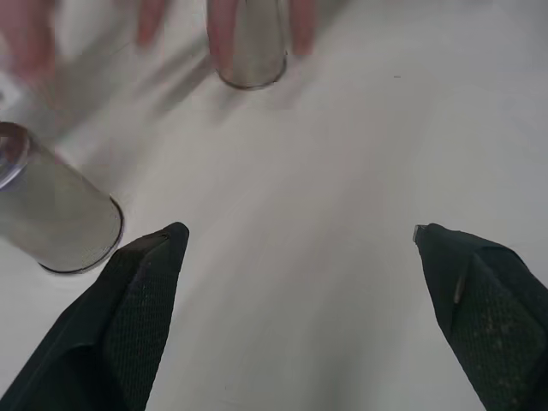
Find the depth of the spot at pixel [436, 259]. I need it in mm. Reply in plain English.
About 87mm from the camera.
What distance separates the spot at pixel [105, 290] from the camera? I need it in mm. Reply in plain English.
Its depth is about 64mm.
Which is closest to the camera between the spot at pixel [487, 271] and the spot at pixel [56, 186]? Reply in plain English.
That's the spot at pixel [487, 271].
